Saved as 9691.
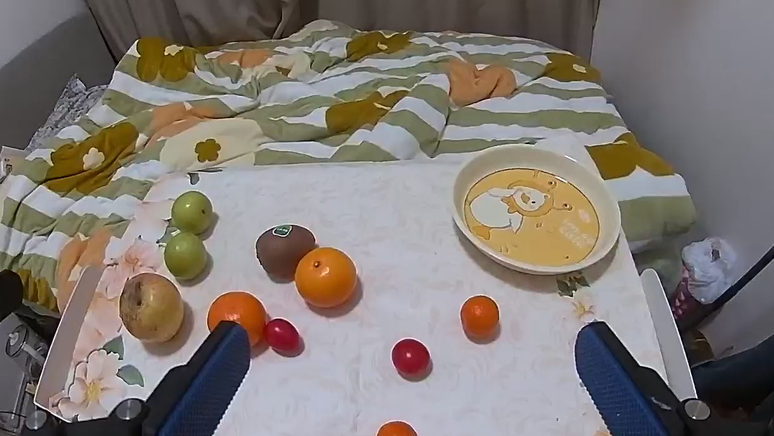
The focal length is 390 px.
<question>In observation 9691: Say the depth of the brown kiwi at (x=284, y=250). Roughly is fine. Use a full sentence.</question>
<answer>The distance between the camera and the brown kiwi at (x=284, y=250) comes out to 37 centimetres.</answer>
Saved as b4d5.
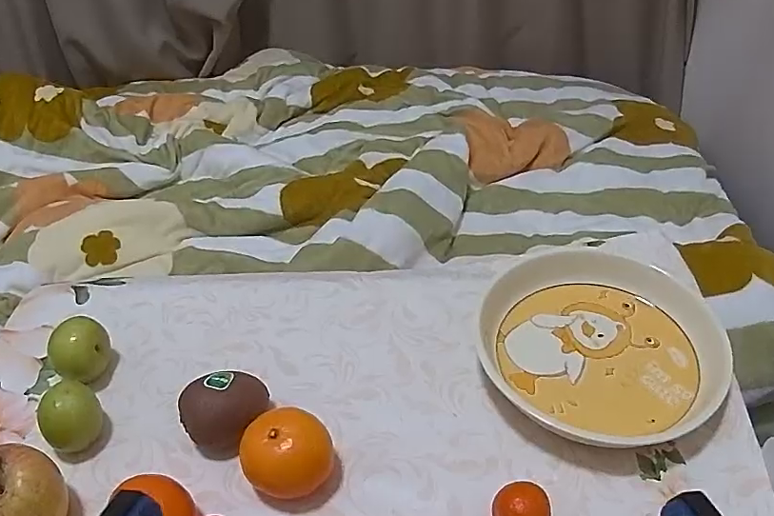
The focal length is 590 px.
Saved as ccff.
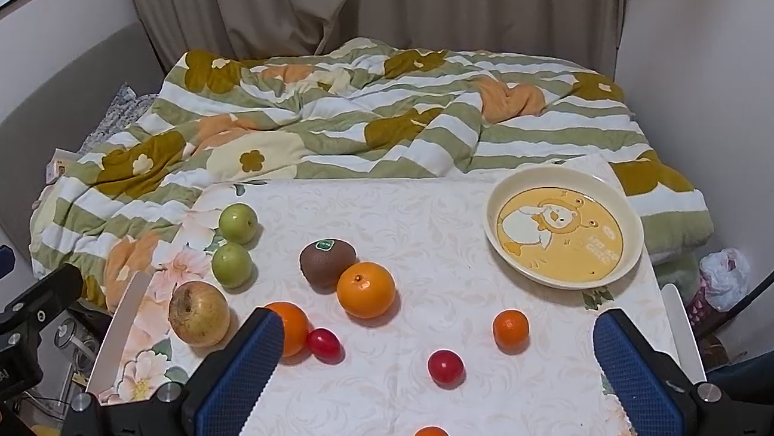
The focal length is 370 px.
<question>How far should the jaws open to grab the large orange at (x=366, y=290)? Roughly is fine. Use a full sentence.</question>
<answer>To fit around the large orange at (x=366, y=290), the fingers should spread 6 centimetres.</answer>
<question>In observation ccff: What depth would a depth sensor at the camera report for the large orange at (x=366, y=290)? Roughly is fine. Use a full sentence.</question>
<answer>From the lens, the large orange at (x=366, y=290) is about 34 centimetres away.</answer>
